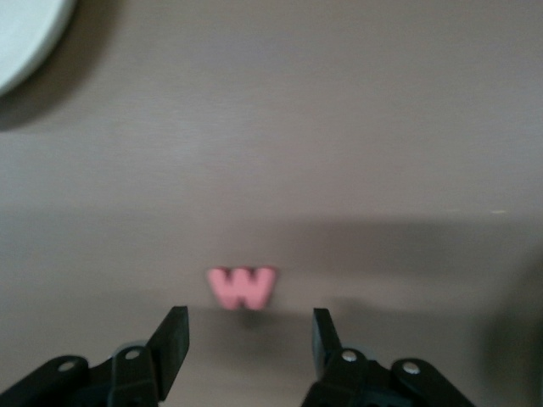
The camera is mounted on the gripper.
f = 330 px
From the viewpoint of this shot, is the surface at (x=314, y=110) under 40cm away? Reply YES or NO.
YES.
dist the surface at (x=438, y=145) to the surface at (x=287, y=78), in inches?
Roughly 3.6in.
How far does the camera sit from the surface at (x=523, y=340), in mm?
Roughly 177mm.
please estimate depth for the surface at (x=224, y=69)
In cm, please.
Roughly 18.6cm.
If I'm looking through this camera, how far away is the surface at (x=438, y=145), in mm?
Roughly 177mm.
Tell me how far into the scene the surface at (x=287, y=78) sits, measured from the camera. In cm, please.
Roughly 18.3cm.
